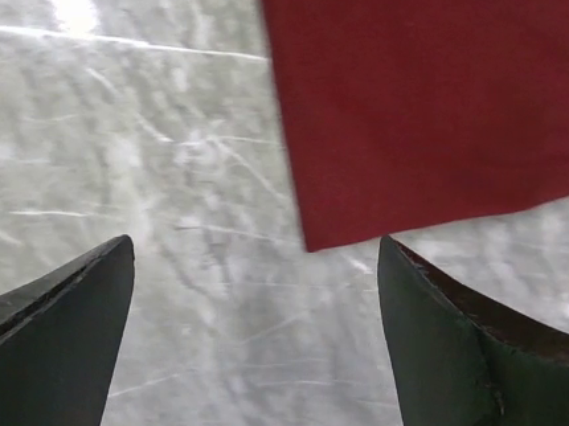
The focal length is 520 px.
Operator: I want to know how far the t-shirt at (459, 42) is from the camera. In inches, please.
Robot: 8.3 in
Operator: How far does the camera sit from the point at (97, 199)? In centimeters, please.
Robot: 22.3 cm
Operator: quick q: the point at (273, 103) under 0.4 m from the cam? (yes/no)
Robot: Yes
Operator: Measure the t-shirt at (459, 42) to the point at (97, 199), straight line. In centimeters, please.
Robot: 16.6 cm
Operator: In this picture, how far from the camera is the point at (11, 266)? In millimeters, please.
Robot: 228 mm
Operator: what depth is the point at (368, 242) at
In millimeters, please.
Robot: 236 mm
